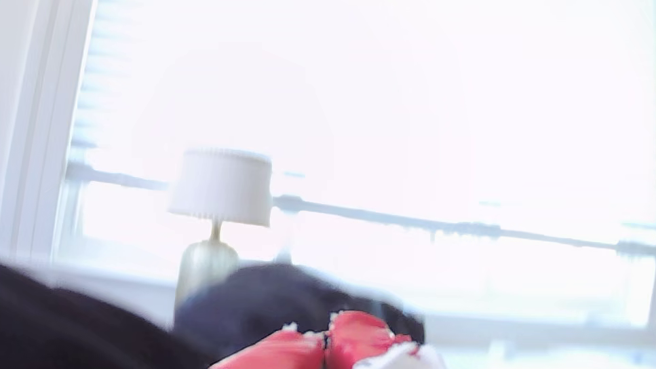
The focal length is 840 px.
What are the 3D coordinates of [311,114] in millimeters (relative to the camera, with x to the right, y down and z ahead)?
(-39, -172, 2050)

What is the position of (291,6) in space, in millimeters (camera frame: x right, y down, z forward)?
(-87, -441, 2043)

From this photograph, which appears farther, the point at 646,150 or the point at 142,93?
the point at 646,150

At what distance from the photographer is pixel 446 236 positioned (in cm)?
215.2

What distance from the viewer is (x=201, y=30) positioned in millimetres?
1973

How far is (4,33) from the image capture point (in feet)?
5.852

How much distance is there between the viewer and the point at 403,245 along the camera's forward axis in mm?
2117

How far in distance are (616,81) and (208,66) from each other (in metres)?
1.206

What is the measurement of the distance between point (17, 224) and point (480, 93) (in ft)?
4.015

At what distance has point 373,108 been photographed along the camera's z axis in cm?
210.0

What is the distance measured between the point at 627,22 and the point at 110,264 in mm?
1647

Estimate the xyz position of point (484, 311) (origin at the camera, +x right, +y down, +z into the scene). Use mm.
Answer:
(423, 340, 2184)

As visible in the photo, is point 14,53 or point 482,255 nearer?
point 14,53

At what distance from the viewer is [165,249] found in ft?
6.349

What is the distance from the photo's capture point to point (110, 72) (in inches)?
75.02

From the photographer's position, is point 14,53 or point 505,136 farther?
point 505,136

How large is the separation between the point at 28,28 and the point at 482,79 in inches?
46.15

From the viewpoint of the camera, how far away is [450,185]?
2.158 m

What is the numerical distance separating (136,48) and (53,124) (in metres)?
0.275

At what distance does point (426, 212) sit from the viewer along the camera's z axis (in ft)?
7.005

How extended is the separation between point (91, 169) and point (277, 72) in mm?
506
